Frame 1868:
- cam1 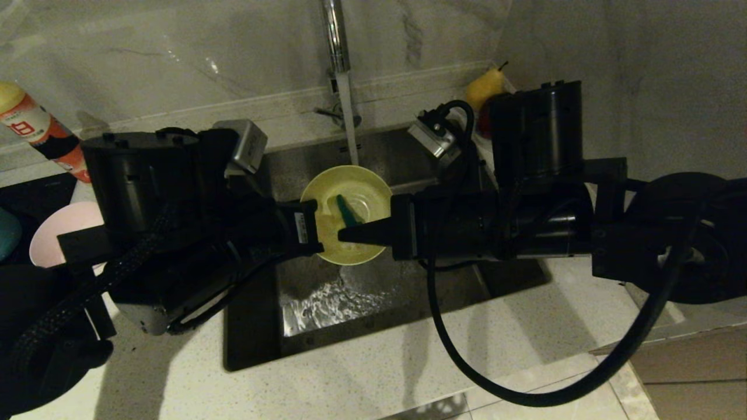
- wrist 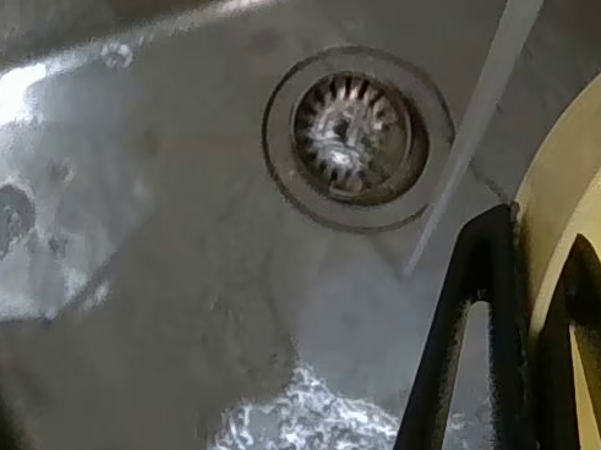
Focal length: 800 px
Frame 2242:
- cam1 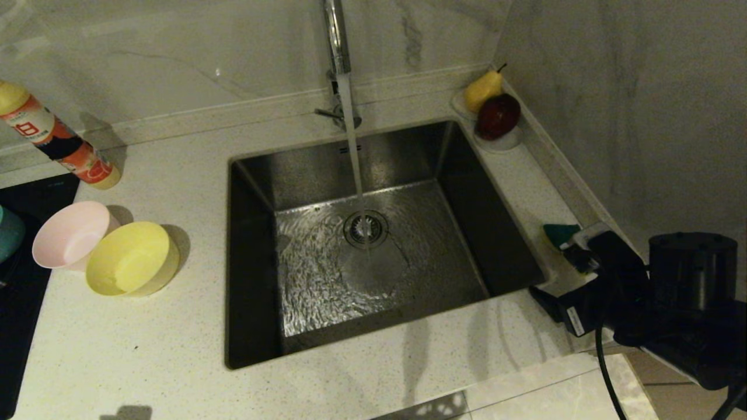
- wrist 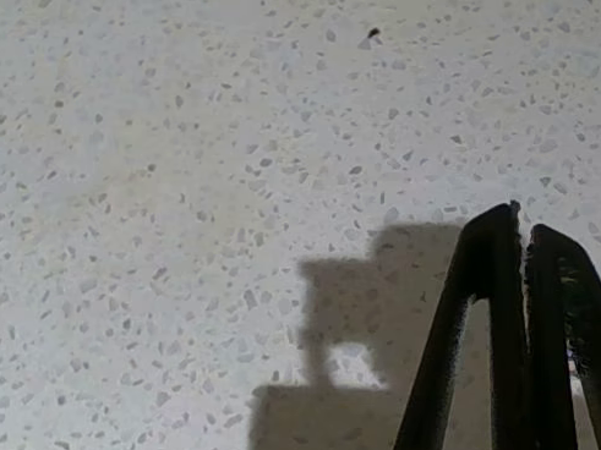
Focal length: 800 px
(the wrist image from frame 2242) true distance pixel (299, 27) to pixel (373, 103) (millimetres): 45
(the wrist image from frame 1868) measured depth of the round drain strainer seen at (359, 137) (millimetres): 482
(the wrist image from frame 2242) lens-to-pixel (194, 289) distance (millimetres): 272
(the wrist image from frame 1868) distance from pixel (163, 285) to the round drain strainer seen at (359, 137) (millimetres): 143
